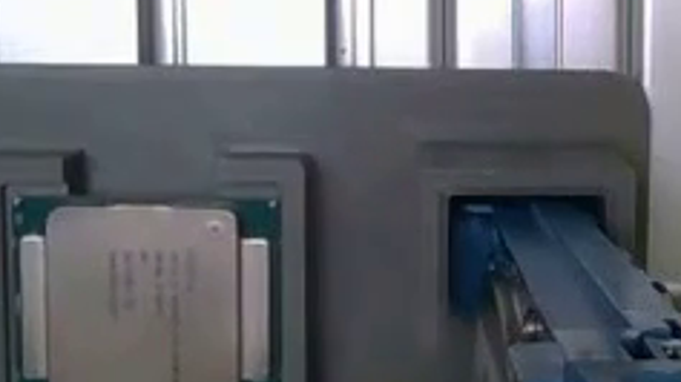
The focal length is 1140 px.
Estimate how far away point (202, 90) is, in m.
0.236
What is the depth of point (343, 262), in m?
0.235
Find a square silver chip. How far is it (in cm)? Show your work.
Position in the image: (145, 337)
Opposite edges: (47, 310), (237, 310)
Apparent size = 237 - 47 = 190 px
Actual size ~ 3.8 cm
Distance from the camera = focal length * actual size / apparent size = 1140 * 3.8 / 190 = 22.8 cm
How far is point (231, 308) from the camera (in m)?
0.226
